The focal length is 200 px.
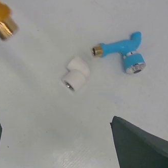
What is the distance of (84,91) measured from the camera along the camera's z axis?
0.397 metres

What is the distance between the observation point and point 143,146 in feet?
0.320

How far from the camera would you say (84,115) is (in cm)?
38.5

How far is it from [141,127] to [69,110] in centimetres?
14.7

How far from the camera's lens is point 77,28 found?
0.426 metres

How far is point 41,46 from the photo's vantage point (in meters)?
0.401

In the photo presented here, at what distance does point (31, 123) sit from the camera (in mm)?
360

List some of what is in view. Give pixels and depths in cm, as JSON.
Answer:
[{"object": "white elbow fitting", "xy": [75, 74], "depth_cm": 36.7}, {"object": "blue faucet", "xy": [121, 50], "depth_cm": 41.4}]

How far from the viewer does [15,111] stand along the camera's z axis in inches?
14.17

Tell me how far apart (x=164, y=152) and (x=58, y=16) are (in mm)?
390

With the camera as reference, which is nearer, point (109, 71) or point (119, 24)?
point (109, 71)

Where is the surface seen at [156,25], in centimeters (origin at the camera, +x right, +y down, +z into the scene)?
(15.5, -12.6, 46.4)

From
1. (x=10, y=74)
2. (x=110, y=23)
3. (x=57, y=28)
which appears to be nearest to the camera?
(x=10, y=74)

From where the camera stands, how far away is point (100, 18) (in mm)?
442

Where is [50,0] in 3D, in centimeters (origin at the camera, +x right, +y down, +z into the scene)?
(-7.2, -17.7, 43.0)

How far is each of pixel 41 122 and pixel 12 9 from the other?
241 millimetres

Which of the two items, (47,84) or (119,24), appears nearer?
(47,84)

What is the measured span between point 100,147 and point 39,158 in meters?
0.118
